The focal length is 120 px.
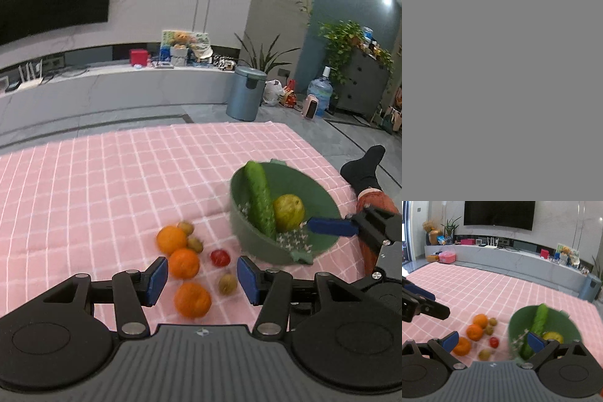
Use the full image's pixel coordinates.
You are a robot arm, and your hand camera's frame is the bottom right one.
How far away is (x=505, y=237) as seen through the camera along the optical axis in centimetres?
175.5

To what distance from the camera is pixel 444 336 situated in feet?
0.939

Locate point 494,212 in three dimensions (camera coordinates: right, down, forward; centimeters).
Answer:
(-8.9, -142.3, 145.4)

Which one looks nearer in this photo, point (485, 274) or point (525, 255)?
point (485, 274)

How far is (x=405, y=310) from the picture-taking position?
75 millimetres

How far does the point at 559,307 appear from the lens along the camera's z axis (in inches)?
18.29

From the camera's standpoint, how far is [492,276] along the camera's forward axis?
621 millimetres

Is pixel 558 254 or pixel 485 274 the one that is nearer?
pixel 485 274

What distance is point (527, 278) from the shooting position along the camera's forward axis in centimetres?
168.0

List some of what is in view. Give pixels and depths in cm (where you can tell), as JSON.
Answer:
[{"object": "oranges", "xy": [474, 332], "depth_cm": 27.3}, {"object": "tomato", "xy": [494, 342], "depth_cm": 27.6}, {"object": "brownish fruit", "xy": [484, 354], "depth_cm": 24.4}, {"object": "cucumber", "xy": [540, 317], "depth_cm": 27.9}, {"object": "TV", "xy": [499, 214], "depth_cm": 145.2}, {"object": "pear", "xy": [555, 336]}]

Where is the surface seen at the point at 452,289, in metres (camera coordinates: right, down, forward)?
(-0.219, -0.054, 0.475)

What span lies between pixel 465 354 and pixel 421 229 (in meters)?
3.042

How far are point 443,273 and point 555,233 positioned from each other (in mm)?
1713

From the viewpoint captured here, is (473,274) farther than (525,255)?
No

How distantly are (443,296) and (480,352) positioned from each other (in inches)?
11.59

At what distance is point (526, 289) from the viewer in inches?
21.50

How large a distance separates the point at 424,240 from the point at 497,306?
2941mm

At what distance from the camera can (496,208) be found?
1.396 metres
